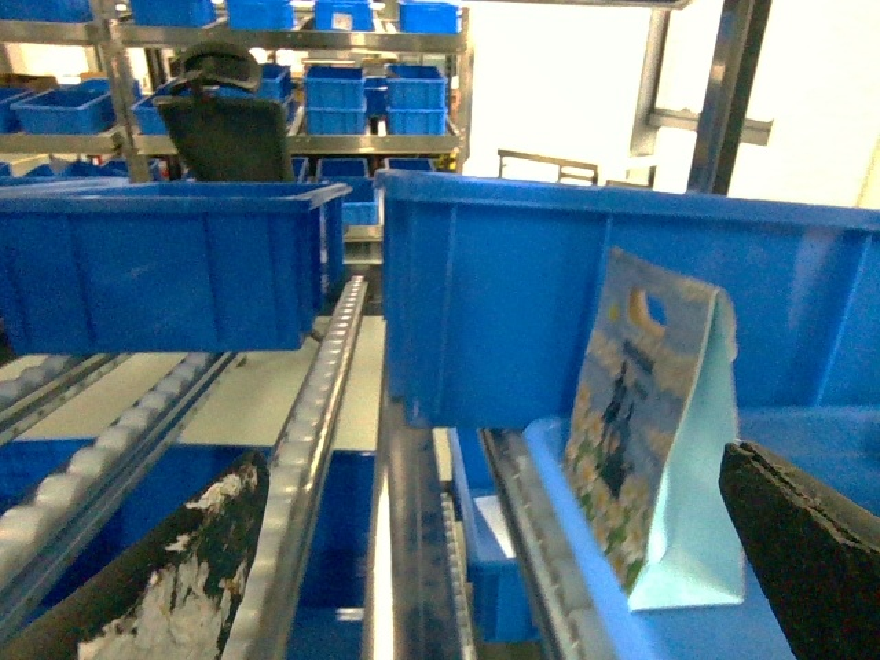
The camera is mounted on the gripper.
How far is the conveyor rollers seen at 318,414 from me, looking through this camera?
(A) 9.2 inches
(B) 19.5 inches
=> B
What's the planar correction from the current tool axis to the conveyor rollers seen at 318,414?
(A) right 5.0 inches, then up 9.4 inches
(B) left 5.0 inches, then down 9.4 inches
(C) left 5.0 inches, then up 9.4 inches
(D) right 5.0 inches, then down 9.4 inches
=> B
